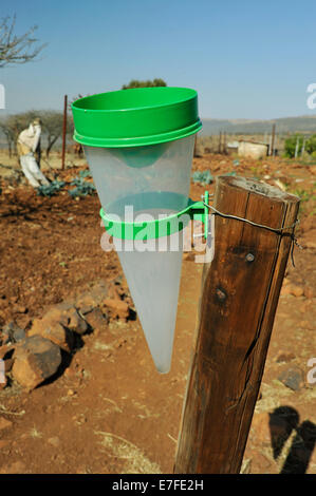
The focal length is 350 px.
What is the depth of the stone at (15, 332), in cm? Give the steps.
Edges: (2, 332), (25, 332)
Physical size ≈ 22.3 cm
Size in pixels = 25 - 2 = 23 px
Depth = focal length · physical size / size in pixels = 350 · 22.3 / 23 = 339.3 cm
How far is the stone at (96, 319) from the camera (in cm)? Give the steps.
Edges: (93, 307), (104, 326)
Physical size ≈ 22.6 cm
Size in pixels = √((104 - 93)² + (326 - 307)²) = 22 px
Depth = focal length · physical size / size in pixels = 350 · 22.6 / 22 = 359.5 cm
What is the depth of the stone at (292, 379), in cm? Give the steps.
Edges: (278, 378), (303, 378)
Physical size ≈ 20.9 cm
Size in pixels = 303 - 278 = 25 px
Depth = focal length · physical size / size in pixels = 350 · 20.9 / 25 = 292.6 cm
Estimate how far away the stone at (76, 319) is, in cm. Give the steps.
Edges: (67, 310), (85, 334)
Physical size ≈ 28.9 cm
Size in pixels = √((85 - 67)² + (334 - 310)²) = 30 px
Depth = focal length · physical size / size in pixels = 350 · 28.9 / 30 = 337.2 cm
